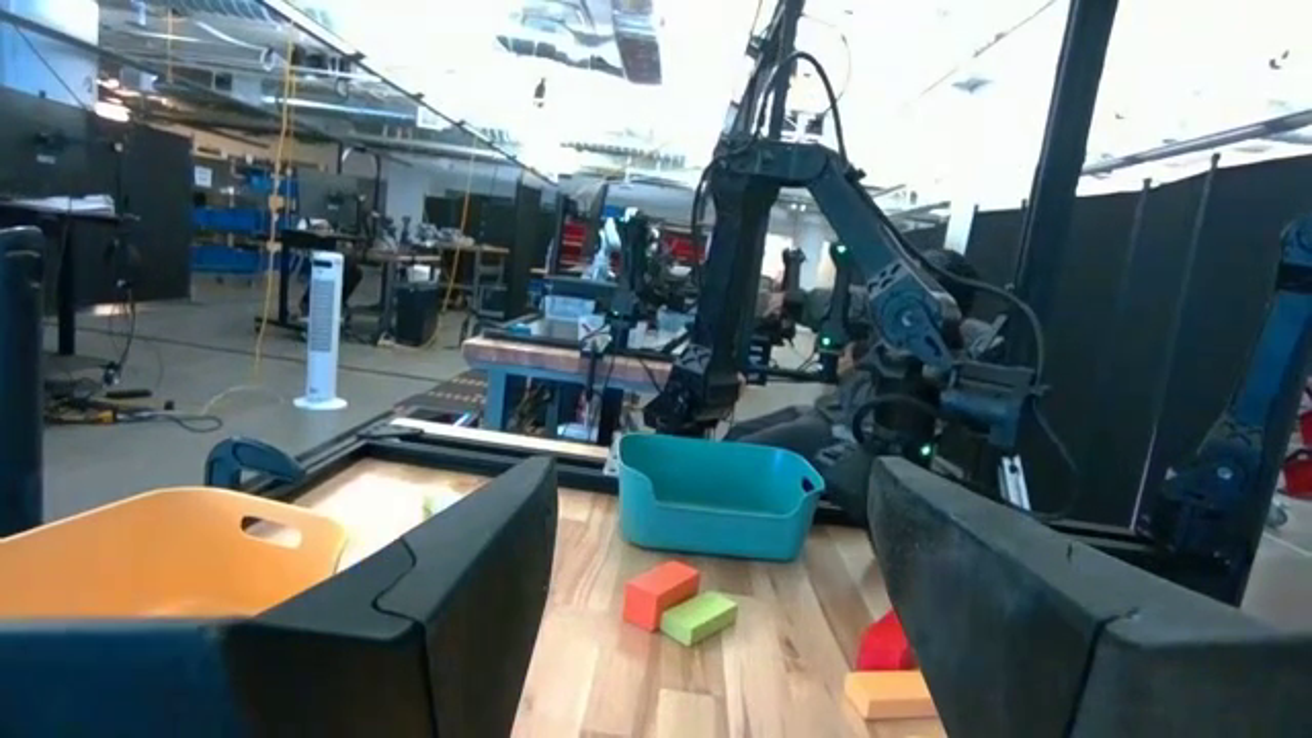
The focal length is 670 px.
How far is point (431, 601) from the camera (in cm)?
6.2
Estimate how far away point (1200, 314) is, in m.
2.20
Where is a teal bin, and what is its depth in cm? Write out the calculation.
Location: (722, 519)
Endpoints: (619, 488), (815, 508)
Span in pixels = sqrt((815 - 619)^2 + (508 - 488)^2) = 197 px
True span: about 18.5 cm
Depth = focal length * true span / span in pixels = 670 * 18.5 / 197 = 62.9 cm
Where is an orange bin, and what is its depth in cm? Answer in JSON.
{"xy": [189, 552], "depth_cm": 43.3}
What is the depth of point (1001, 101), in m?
4.12
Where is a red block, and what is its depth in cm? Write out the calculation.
Location: (886, 654)
Endpoints: (885, 616), (885, 669)
Span in pixels = 669 - 616 = 53 px
True span: about 3.9 cm
Depth = focal length * true span / span in pixels = 670 * 3.9 / 53 = 49.3 cm
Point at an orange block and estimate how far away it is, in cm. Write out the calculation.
Location: (667, 583)
Endpoints: (628, 619), (685, 566)
Span in pixels = sqrt((685 - 628)^2 + (619 - 566)^2) = 78 px
True span: about 6.2 cm
Depth = focal length * true span / span in pixels = 670 * 6.2 / 78 = 53.3 cm
